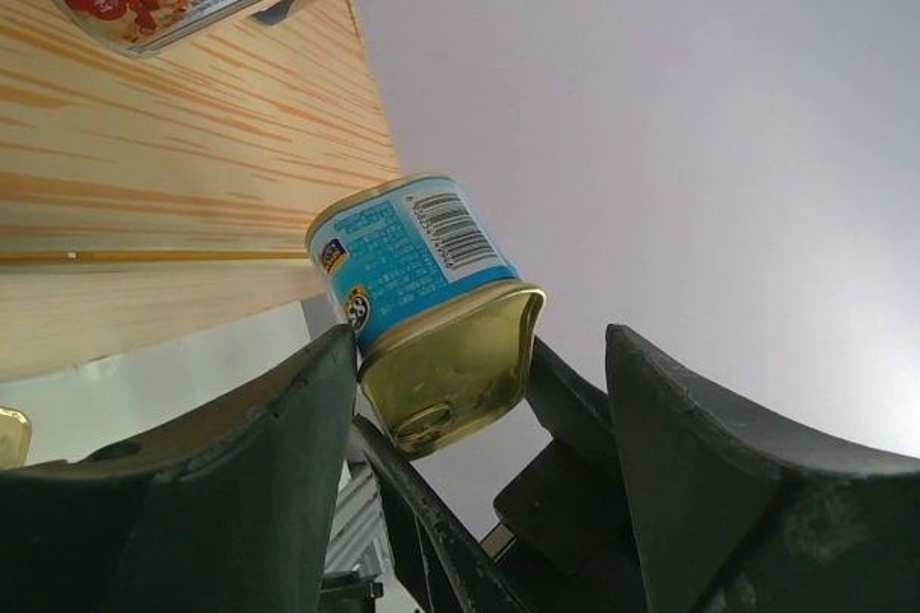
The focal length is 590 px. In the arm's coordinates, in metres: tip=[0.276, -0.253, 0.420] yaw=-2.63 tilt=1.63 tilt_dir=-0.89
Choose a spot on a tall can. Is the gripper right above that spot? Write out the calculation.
Tall can: at (442, 312)
Where the gripper would land: (420, 357)
Error right in the picture ≈ -0.008 m, after correcting for the viewing angle (in raw pixels, the point is right of the landing spot)
Error up in the picture ≈ 0.004 m
Picture right, in the arm's axes = (cos(yaw), sin(yaw)) = (cos(-2.63), sin(-2.63)) = (-0.872, -0.490)
Picture up, in the arm's axes = (-sin(yaw), cos(yaw)) = (0.490, -0.872)
Move = error right × picture right + error up × picture up = -0.008 × (-0.872, -0.490) + 0.004 × (0.490, -0.872) = (0.009, 0.000) m
Target = tip + move = (0.276, -0.253) + (0.009, 0.000) = (0.285, -0.253) m
Length of the move = √(0.009² + 0.000²) = 0.009 m
Lined up (within 0.02 m)? 0.009 < 0.02, so yes
